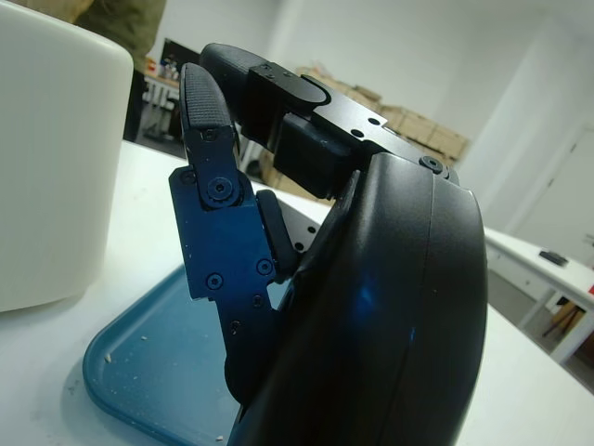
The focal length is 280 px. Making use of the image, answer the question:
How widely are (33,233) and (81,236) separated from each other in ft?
0.08

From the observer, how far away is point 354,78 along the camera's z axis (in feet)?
10.67

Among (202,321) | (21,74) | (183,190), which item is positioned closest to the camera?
(183,190)

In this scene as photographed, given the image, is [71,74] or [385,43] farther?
[385,43]

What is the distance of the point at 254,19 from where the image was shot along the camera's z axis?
2.87 metres

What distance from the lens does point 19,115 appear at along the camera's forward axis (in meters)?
0.12

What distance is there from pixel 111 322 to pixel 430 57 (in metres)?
4.03

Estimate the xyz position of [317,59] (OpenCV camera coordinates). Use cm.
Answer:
(32.7, -178.6, 312.6)

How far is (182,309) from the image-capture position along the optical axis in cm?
22.3

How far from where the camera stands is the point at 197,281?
0.239 feet

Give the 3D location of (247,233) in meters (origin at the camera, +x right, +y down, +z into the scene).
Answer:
(-0.011, 0.004, 0.075)

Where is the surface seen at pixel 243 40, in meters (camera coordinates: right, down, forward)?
(-0.474, -1.886, 2.937)

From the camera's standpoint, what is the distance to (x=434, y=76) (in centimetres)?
331.8

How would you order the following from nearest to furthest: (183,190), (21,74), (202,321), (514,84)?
1. (183,190)
2. (21,74)
3. (202,321)
4. (514,84)

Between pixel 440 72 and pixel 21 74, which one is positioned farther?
pixel 440 72

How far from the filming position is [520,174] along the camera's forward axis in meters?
3.28

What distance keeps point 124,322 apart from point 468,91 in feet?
13.64

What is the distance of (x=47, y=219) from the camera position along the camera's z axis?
0.503ft

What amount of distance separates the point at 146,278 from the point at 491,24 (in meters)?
4.33

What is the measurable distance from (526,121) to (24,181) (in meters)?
4.20

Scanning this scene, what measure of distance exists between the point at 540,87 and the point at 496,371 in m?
3.92

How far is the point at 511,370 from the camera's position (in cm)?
33.8

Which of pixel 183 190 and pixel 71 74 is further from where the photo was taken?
pixel 71 74
